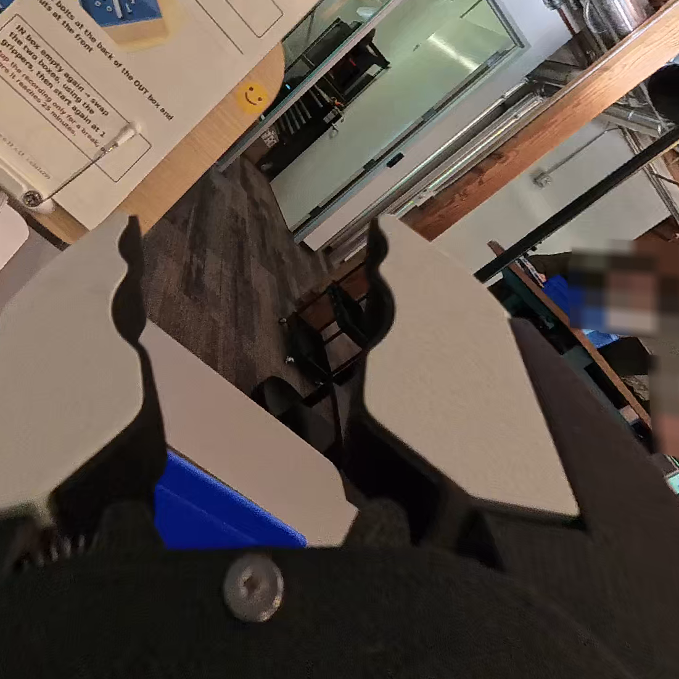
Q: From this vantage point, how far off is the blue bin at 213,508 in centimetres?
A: roughly 39 centimetres
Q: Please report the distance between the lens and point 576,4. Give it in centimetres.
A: roughly 341 centimetres
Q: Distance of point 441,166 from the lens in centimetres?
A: roughly 469 centimetres
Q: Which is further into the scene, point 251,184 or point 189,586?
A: point 251,184
